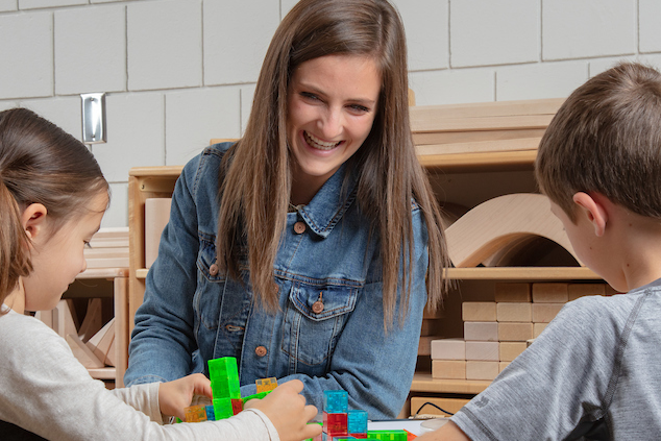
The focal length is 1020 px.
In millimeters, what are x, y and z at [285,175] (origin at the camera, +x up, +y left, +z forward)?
(77, 78, 1746)

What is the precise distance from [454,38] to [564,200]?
1.73 metres

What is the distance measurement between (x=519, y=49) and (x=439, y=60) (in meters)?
0.23

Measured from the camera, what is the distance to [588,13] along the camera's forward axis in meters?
2.80

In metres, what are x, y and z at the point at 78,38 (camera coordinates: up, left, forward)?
(0.60, 0.83, 3.32)

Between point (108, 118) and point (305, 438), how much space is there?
83.5 inches

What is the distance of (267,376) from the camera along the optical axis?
1748 mm

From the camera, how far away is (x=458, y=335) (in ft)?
9.50

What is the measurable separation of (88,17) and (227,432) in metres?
2.37

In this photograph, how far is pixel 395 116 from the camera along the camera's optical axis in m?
1.77

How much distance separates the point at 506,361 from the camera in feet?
8.05

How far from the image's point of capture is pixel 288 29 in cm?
174

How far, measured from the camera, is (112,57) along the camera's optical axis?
3285mm

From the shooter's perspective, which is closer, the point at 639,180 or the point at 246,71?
the point at 639,180

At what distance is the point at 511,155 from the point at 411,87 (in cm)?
66

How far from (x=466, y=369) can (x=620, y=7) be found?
1074 millimetres

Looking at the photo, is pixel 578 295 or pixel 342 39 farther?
pixel 578 295

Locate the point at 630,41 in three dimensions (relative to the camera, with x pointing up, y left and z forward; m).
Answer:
(0.48, -0.80, 2.76)

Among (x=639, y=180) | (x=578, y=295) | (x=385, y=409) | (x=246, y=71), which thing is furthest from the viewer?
(x=246, y=71)

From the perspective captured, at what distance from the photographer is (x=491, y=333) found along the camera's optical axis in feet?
8.10

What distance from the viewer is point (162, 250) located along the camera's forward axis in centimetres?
190

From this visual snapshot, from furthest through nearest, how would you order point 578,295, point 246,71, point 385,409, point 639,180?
1. point 246,71
2. point 578,295
3. point 385,409
4. point 639,180

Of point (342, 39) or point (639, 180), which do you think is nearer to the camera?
point (639, 180)
